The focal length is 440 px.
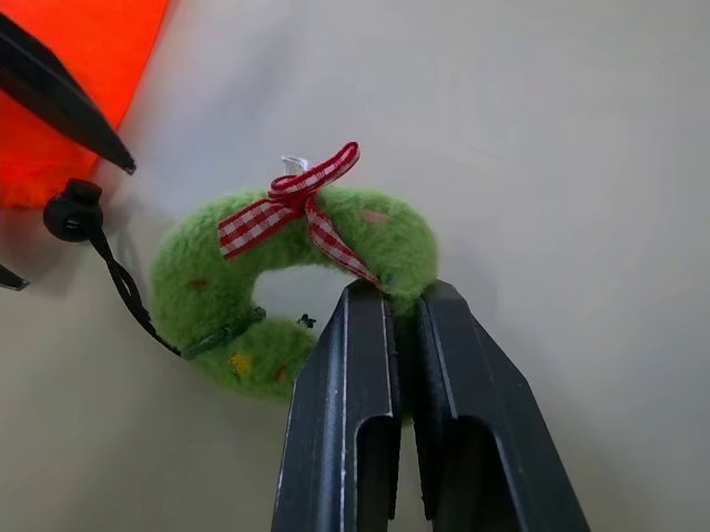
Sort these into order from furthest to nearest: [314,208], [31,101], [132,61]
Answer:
1. [132,61]
2. [31,101]
3. [314,208]

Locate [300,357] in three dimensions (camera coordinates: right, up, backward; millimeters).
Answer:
(-11, -21, -100)

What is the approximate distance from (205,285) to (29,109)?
0.113 m

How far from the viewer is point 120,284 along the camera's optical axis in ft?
0.477

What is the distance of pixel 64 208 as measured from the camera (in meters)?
0.152

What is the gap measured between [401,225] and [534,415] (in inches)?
1.66

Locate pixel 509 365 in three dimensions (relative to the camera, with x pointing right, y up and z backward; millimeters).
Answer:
(25, -15, -67)

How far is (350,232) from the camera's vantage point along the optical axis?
0.295ft

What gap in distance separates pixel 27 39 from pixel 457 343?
17.3 cm

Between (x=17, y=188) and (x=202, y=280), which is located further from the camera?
(x=17, y=188)

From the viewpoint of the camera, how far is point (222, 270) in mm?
97

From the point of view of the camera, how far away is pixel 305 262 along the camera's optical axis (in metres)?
0.099

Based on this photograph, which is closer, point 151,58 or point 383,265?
point 383,265

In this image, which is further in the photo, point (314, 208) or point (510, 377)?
point (314, 208)

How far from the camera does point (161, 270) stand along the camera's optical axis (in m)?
0.098

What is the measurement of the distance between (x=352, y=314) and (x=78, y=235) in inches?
4.89

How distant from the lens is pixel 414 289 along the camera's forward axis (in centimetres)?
8.4

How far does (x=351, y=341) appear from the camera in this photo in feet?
0.231

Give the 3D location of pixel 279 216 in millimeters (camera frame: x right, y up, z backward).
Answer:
(-15, 10, -91)

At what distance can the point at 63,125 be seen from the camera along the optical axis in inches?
5.85

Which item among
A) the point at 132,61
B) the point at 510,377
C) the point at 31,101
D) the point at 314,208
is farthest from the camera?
the point at 132,61
